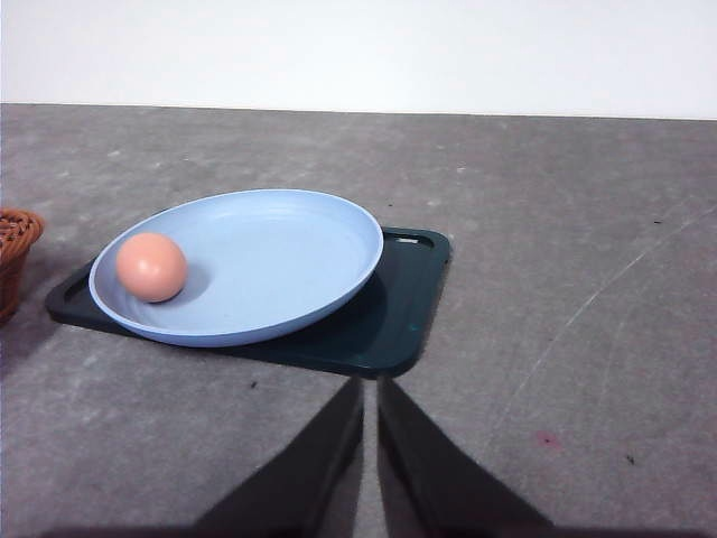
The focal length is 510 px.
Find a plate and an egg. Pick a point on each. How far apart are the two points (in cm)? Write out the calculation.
Plate: pixel (277, 258), depth ≈ 38.4 cm
Egg: pixel (150, 263), depth ≈ 32.3 cm
Offset across the image ≈ 6.9 cm
Depth offset = 38.4 − 32.3 = 6.1 cm
Straight-line distance = √(offset across the image² + depth offset²) = √(6.9² + 6.1²) = 9.2 cm
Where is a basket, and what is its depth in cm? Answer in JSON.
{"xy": [20, 226], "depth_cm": 33.2}
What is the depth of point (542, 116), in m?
0.667
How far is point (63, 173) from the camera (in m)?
0.571
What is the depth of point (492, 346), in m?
0.304
